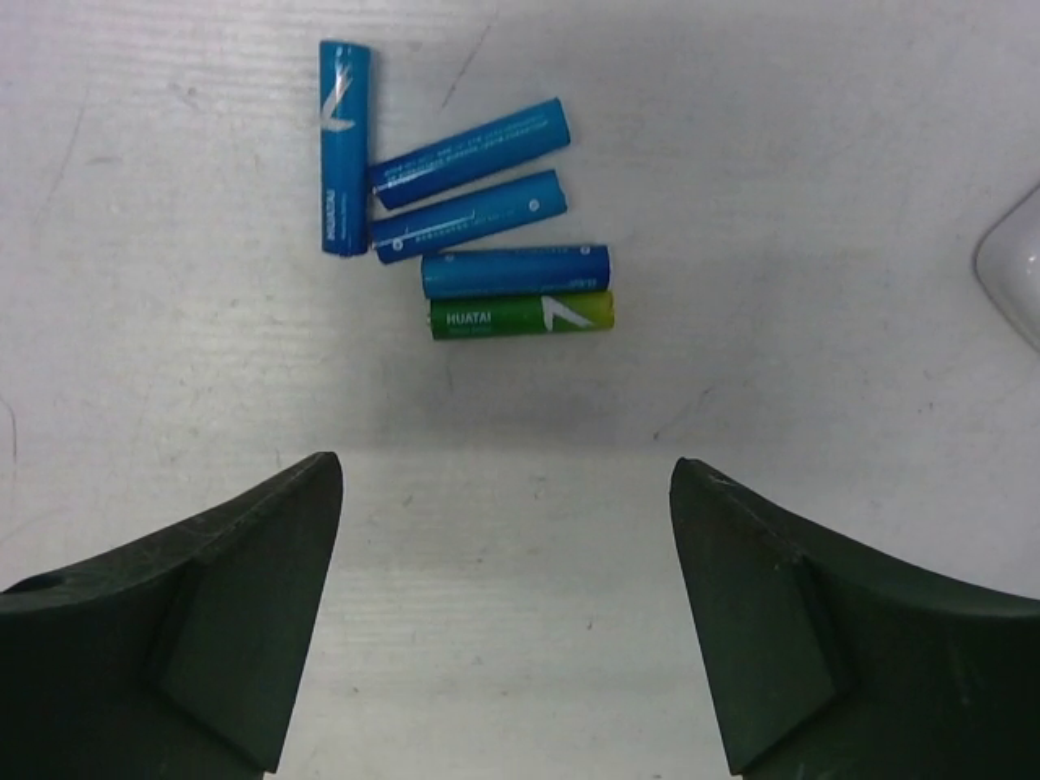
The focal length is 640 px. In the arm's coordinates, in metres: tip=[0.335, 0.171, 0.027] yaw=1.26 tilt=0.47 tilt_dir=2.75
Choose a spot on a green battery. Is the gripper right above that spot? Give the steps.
Green battery: pixel (520, 314)
Where the gripper would land: (501, 424)
Error right in the picture ≈ 0.004 m
Error up in the picture ≈ 0.034 m
Picture right, in the arm's axes = (cos(yaw), sin(yaw)) = (cos(1.26), sin(1.26)) = (0.306, 0.952)
Picture up, in the arm's axes = (-sin(yaw), cos(yaw)) = (-0.952, 0.306)
Move = error right × picture right + error up × picture up = 0.004 × (0.306, 0.952) + 0.034 × (-0.952, 0.306) = (-0.031, 0.014) m
New position = tip + move = (0.335, 0.171) + (-0.031, 0.014) = (0.304, 0.185) m
Distance to move = √((-0.031)² + 0.014²) = 0.034 m
Lined up (within 0.02 m)? 0.034 ≥ 0.02, so no
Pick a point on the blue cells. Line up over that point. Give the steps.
Blue cells: pixel (468, 216)
Where the gripper would land: (501, 424)
Error right in the picture ≈ -0.007 m
Error up in the picture ≈ 0.055 m
Picture right, in the arm's axes = (cos(yaw), sin(yaw)) = (cos(1.26), sin(1.26)) = (0.306, 0.952)
Picture up, in the arm's axes = (-sin(yaw), cos(yaw)) = (-0.952, 0.306)
Move = error right × picture right + error up × picture up = -0.007 × (0.306, 0.952) + 0.055 × (-0.952, 0.306) = (-0.055, 0.010) m
New position = tip + move = (0.335, 0.171) + (-0.055, 0.010) = (0.280, 0.181) m
Distance to move = √((-0.055)² + 0.010²) = 0.056 m
Already lined up (within 0.02 m)? 0.056 ≥ 0.02, so no
